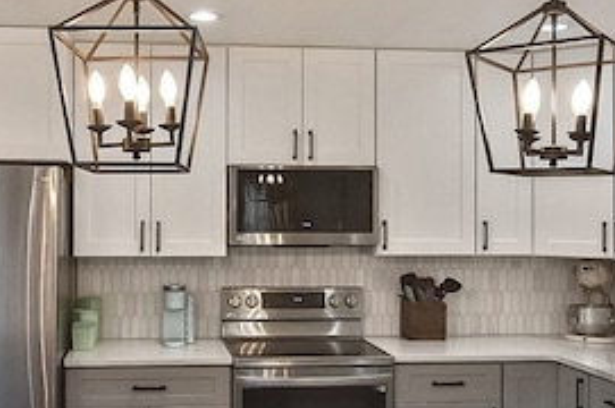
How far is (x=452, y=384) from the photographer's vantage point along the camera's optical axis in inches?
154

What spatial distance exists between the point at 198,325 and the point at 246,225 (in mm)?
621

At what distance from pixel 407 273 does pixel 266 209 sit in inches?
34.8

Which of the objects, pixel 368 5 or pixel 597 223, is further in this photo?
pixel 597 223

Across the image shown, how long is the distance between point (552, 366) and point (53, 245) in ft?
7.41

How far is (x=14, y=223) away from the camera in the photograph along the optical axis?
3481 mm

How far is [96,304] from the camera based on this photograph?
4072 mm

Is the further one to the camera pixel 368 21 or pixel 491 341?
pixel 491 341

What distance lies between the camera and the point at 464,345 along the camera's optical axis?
420 centimetres

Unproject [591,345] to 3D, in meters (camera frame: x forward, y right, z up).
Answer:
(4.25, 1.37, -0.68)

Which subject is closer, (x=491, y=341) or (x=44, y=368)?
(x=44, y=368)

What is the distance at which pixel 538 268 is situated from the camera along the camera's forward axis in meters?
4.63

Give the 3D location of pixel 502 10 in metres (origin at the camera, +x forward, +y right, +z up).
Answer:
(3.42, 0.77, 0.76)

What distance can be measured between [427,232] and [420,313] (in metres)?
0.42

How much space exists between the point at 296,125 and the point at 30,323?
1506 mm

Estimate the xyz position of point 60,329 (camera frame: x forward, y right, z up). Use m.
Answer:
(3.64, -1.05, -0.53)

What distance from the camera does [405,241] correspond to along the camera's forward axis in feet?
13.9

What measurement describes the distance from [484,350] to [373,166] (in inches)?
39.5

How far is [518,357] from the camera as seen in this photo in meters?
3.95

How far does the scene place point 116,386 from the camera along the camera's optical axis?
3705 millimetres

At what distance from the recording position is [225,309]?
14.3 feet
